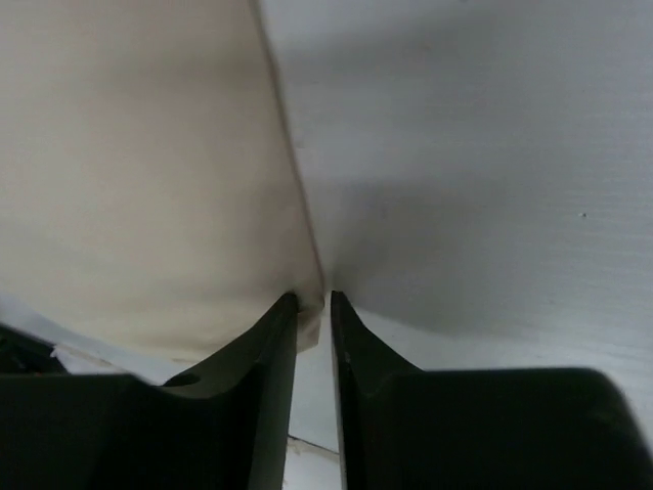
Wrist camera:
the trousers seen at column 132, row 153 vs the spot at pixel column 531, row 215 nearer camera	The spot at pixel column 531, row 215
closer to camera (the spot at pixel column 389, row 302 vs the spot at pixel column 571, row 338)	The spot at pixel column 571, row 338
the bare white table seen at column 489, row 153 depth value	10.1 cm
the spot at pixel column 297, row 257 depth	14.9 cm
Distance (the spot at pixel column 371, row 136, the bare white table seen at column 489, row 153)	3.2 cm
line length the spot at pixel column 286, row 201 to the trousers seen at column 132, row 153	6.7 cm
